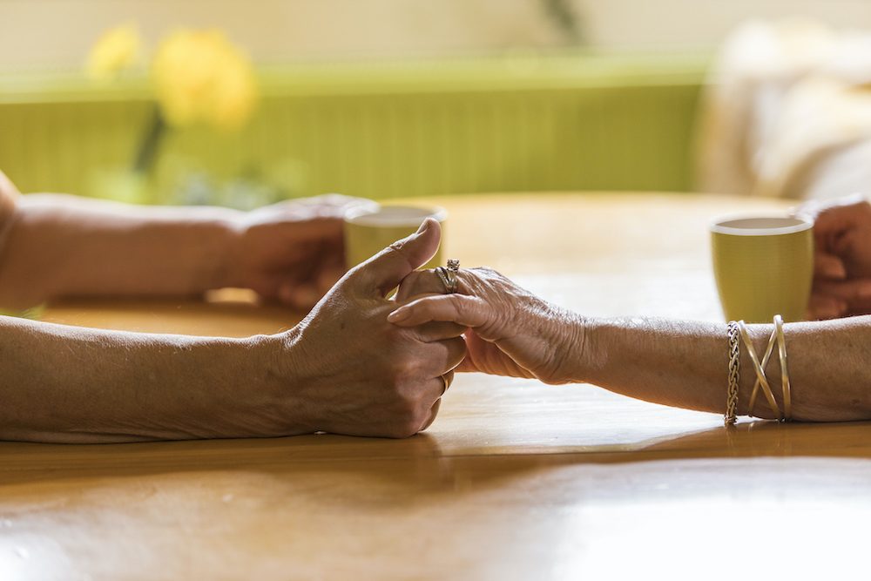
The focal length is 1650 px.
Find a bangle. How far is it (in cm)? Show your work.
Location: (732, 375)
Opposite edges: (730, 425), (735, 322)
Span in pixels = sqrt((735 - 730)^2 + (425 - 322)^2) = 103 px
Actual span ≈ 6.6 cm
Distance from the camera = focal length * actual span / span in pixels = 1650 * 6.6 / 103 = 105.7 cm
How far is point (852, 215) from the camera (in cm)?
127.6
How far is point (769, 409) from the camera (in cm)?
106.2
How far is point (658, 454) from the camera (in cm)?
100.6
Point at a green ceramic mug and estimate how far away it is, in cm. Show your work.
Location: (763, 266)
Opposite edges: (755, 217), (771, 320)
Span in pixels = sqrt((771 - 755)^2 + (320 - 217)^2) = 104 px
Actual span ≈ 7.7 cm
Distance from the camera = focal length * actual span / span in pixels = 1650 * 7.7 / 104 = 122.2 cm
